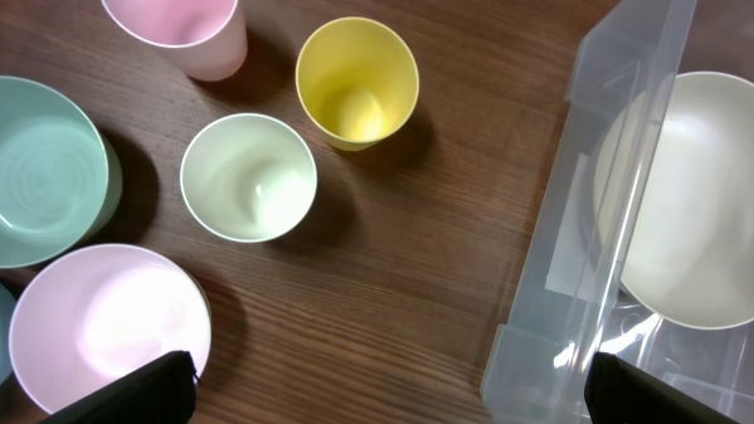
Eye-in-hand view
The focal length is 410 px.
If a strip of tape covers one side edge of the picture far enough to hide the pale green cup at pixel (x=56, y=170) but not the yellow cup at pixel (x=358, y=69), which edge is it on: left or right?
1) right
2) left
2
From the camera's view, which of left or right makes the statement 'the yellow cup at pixel (x=358, y=69) lies to the ___ of the pink cup at pixel (x=193, y=30)' true?
1) left
2) right
2
After a horizontal flip of the picture, would the pale green cup at pixel (x=56, y=170) sit further to the left or right than the pink cup at pixel (x=193, y=30)?
1) right
2) left
1
